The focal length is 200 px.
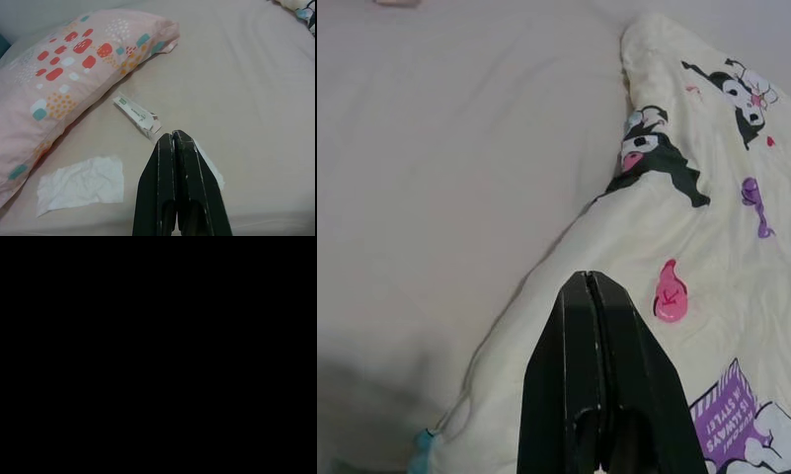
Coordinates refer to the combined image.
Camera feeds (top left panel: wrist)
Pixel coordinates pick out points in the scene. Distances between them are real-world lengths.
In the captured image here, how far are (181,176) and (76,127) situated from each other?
46.4 cm

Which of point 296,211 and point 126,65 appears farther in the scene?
point 126,65

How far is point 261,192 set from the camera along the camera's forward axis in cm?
32.9

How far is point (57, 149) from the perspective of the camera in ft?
1.536

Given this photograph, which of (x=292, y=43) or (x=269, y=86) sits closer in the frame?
(x=269, y=86)

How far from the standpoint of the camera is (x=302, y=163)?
0.341 meters

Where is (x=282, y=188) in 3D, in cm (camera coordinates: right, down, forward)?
(20.2, 11.5, 32.6)

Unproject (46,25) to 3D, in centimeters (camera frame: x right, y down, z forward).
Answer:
(-51.0, -42.3, 91.5)

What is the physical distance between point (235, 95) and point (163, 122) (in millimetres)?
171

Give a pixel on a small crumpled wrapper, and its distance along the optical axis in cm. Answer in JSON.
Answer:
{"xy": [137, 112], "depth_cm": 43.0}

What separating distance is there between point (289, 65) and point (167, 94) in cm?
29.4

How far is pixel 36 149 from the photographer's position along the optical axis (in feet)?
1.368

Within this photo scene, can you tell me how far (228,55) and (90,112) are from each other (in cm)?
38.4

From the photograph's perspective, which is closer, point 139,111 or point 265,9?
point 139,111

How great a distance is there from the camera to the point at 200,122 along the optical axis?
417 mm

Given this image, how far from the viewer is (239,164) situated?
1.177ft

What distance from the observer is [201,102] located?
44.6cm

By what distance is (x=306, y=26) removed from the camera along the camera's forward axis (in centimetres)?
54.0

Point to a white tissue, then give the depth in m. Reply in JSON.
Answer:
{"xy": [81, 185], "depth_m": 0.402}
